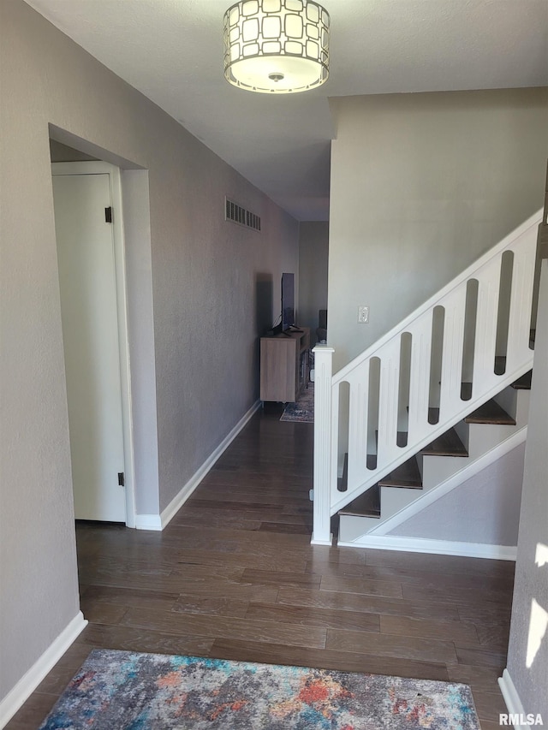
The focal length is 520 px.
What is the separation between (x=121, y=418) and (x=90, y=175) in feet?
4.35

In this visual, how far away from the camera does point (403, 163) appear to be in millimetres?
3137

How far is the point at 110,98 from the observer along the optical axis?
7.62 ft

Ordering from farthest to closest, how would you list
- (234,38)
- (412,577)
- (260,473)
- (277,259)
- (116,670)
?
1. (277,259)
2. (260,473)
3. (412,577)
4. (116,670)
5. (234,38)

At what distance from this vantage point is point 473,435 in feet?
8.75

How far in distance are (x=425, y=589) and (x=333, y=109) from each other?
2699mm

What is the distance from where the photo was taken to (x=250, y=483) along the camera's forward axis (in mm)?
3770

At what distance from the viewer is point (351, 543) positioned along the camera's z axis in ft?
9.41

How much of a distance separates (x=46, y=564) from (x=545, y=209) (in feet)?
7.22

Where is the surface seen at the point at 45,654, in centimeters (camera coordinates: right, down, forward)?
(-86, 109, 195)

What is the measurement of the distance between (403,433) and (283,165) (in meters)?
2.39

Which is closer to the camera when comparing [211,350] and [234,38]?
[234,38]

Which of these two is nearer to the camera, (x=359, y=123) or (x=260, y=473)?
(x=359, y=123)

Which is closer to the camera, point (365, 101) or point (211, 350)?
point (365, 101)

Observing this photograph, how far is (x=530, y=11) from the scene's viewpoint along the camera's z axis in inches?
69.5

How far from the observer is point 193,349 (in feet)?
11.8

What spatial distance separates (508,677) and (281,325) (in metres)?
4.56

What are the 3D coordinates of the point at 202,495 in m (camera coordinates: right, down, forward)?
(-0.49, 0.89, 3.57)

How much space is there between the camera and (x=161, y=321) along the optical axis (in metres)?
2.98

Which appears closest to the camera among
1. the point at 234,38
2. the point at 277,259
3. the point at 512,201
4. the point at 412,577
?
the point at 234,38

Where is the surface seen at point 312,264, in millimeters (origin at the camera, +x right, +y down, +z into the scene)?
(626, -1647, 8531)

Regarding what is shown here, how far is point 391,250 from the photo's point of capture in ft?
10.6

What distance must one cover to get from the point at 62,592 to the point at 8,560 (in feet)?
1.41
